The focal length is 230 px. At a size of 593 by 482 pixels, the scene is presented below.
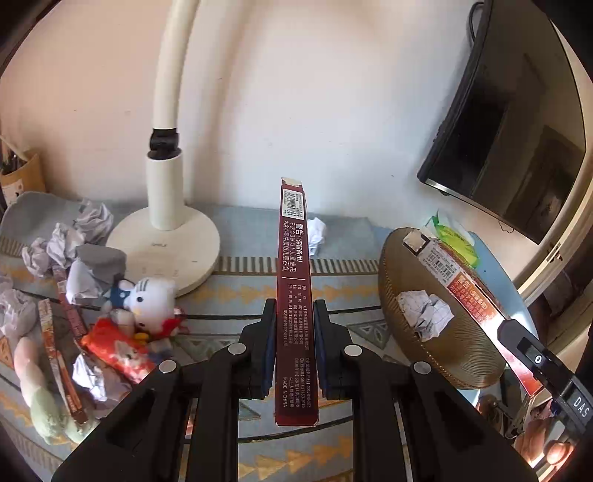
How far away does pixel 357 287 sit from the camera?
0.305m

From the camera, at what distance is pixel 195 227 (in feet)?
0.914

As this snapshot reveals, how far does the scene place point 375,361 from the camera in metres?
0.073

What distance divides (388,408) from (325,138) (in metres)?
0.315

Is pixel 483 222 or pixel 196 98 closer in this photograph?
pixel 196 98

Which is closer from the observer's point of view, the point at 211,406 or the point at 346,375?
the point at 211,406

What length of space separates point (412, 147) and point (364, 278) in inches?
9.23

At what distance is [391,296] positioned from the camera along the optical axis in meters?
0.214

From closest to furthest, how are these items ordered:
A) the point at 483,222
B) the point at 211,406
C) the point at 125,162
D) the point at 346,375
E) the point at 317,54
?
the point at 211,406
the point at 346,375
the point at 317,54
the point at 125,162
the point at 483,222

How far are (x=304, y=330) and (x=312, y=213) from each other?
0.979ft

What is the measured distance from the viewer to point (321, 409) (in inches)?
7.10

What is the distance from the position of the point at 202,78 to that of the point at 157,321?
26.5 centimetres

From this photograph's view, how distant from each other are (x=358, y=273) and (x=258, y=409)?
0.228m

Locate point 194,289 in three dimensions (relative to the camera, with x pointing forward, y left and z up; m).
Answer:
(0.236, 0.113, -0.047)

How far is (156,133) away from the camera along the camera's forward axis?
0.587ft

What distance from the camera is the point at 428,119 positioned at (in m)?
0.285

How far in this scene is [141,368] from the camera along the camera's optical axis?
119mm

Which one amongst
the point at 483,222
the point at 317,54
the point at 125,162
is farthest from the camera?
the point at 483,222

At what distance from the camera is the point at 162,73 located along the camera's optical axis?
135mm

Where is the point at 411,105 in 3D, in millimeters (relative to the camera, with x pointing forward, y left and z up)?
(267, -177, 216)

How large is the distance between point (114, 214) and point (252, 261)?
0.751ft

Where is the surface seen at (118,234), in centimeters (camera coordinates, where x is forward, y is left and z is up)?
(22.4, 22.2, 1.6)

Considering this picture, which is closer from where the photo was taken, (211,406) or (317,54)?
(211,406)
